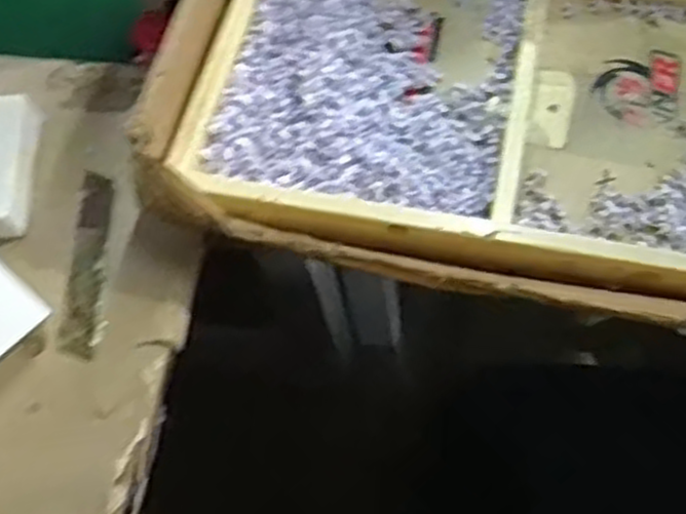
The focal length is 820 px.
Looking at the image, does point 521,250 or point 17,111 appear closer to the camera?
point 521,250

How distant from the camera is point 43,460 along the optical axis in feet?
1.260

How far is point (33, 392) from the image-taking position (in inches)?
15.72

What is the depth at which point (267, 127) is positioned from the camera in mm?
423

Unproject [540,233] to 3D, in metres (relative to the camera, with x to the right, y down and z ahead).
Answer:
(0.093, -0.011, 0.376)

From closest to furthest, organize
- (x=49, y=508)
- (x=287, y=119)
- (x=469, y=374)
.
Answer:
(x=49, y=508)
(x=287, y=119)
(x=469, y=374)

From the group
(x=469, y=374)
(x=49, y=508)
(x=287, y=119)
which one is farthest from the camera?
(x=469, y=374)

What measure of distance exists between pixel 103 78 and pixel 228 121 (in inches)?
3.59

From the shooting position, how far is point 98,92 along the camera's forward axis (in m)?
0.472

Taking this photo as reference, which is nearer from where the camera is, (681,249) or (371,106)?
(681,249)

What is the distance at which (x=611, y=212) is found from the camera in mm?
390

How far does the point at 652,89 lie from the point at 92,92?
12.04 inches

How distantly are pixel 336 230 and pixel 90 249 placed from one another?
12.5cm

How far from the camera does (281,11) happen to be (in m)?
0.452

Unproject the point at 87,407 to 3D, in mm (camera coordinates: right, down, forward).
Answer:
(-111, 67, 392)

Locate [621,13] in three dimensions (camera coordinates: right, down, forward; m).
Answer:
(0.162, -0.143, 0.454)

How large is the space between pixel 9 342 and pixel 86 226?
0.069 metres

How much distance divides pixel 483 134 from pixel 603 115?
0.067 meters

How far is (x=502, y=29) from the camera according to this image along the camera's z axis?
45.2 cm

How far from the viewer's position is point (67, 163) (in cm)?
45.6

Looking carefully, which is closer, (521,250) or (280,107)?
(521,250)

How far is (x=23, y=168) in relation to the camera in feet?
1.432

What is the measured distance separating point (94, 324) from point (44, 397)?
0.124 feet
